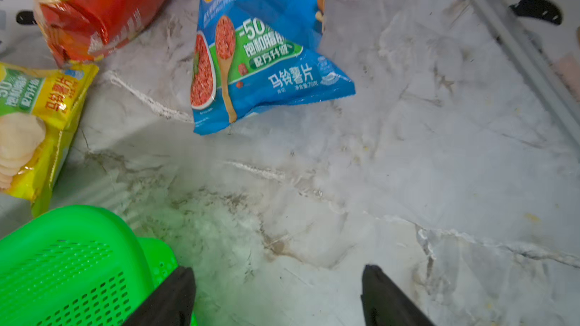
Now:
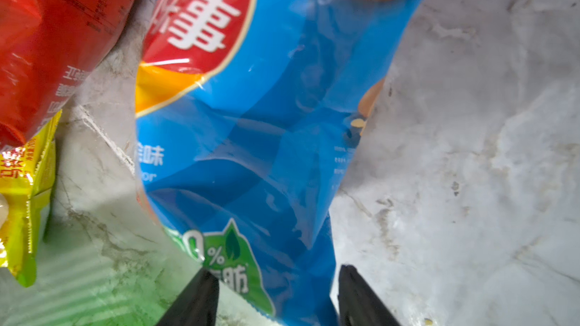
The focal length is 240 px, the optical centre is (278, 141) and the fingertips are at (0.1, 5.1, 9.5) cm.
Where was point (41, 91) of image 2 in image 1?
[121, 15]
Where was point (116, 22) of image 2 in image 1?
[160, 0]
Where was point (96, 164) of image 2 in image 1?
[120, 109]
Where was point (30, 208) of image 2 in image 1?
[60, 138]
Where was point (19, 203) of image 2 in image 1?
[53, 132]
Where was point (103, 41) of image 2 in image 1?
[152, 6]
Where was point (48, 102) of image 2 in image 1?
[122, 25]
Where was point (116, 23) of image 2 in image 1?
[160, 1]
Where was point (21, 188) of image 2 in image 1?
[58, 121]
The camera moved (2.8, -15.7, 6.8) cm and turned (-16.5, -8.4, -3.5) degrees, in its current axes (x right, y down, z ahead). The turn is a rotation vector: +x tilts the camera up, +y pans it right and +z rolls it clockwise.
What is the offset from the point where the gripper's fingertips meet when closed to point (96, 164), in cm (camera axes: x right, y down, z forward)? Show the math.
In image 1: (120, 109)
Lens distortion: small
Corrected for the turn = (120, 109) rotated by (16.5, 8.4, 3.5) degrees = (160, 31)
Shift in y = 31 − 164 = -133 px
Pixels from centre = 31 − 141 = -110 px
Depth = (focal length × move down − pixels from centre × move ahead) ÷ shift = (240 × (-15.7) − (-110) × 6.8) ÷ (-133) = (-3768 − (-748)) ÷ (-133) = -3020 ÷ (-133) = 22.7 cm
Right of the camera = (x − centre x) × depth ÷ focal length = (96 − 278) × 22.7 ÷ 240 = -17.2 cm
Down from the camera = (y − centre y) × depth ÷ focal length = (164 − 141) × 22.7 ÷ 240 = 2.2 cm
From the fingertips = (right, down, depth) − fingertips = (-17.2, 2.2, 22.7) − (0.1, 5.1, 9.5) = (-17.3, -2.9, 13.2) cm
Between the fingers? no
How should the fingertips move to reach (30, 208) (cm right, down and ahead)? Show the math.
In image 1: (60, 138)
Lens distortion: small
Corrected for the turn = (60, 138) rotated by (16.5, 8.4, 3.5) degrees = (111, 59)
Shift in y = 59 − 208 = -149 px
Pixels from centre = 59 − 141 = -82 px
Depth = (focal length × move down − pixels from centre × move ahead) ÷ shift = (240 × (-15.7) − (-82) × 6.8) ÷ (-149) = (-3768 − (-557.6)) ÷ (-149) = -3210.4 ÷ (-149) = 21.5 cm
Right of the camera ≈ -22.4 cm
Down from the camera ≈ 5.7 cm
From the fingertips = (right, down, depth) − fingertips = (-22.4, 5.7, 21.5) − (0.1, 5.1, 9.5) = (-22.5, 0.6, 12.0) cm
Between the fingers? no
